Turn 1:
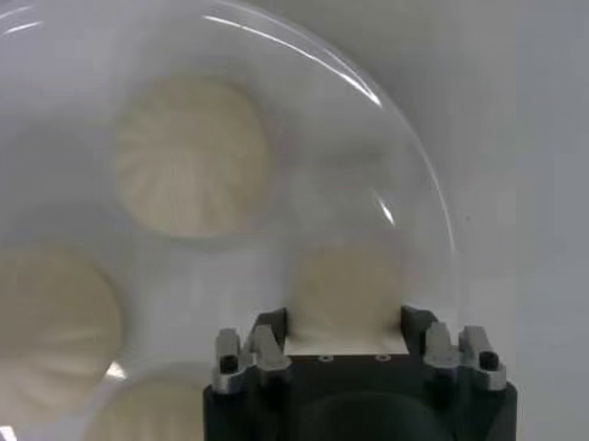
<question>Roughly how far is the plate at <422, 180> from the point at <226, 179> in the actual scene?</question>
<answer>110mm</answer>
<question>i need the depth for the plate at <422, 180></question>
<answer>224mm</answer>
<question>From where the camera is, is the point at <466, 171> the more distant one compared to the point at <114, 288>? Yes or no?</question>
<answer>yes</answer>
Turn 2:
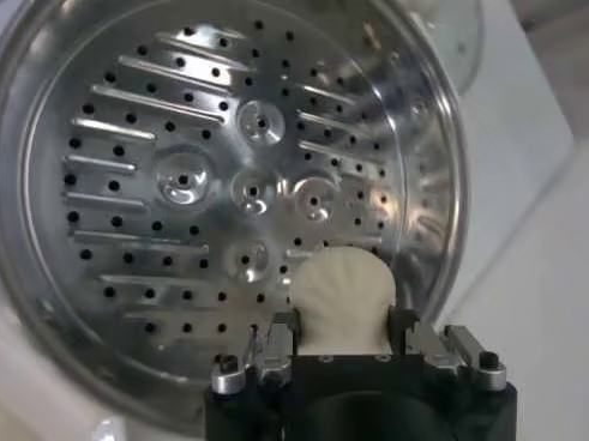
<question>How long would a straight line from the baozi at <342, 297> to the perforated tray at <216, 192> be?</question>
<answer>125mm</answer>
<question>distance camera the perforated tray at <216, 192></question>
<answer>292mm</answer>
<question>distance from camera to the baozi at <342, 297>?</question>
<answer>226mm</answer>
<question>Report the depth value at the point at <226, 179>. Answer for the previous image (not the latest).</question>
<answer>207mm</answer>
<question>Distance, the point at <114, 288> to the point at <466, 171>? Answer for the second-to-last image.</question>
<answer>219mm</answer>
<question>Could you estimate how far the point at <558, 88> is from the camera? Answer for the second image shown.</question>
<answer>931mm</answer>
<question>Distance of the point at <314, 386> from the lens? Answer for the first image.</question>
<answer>143mm</answer>
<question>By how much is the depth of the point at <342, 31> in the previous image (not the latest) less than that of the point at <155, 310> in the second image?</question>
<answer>45mm</answer>
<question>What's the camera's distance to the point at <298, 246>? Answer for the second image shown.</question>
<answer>318mm</answer>
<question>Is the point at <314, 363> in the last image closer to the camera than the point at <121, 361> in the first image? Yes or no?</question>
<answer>yes</answer>
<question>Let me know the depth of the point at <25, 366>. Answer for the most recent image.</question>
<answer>203mm</answer>
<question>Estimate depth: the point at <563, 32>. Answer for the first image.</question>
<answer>262mm</answer>
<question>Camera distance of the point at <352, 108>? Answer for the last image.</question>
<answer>340mm</answer>
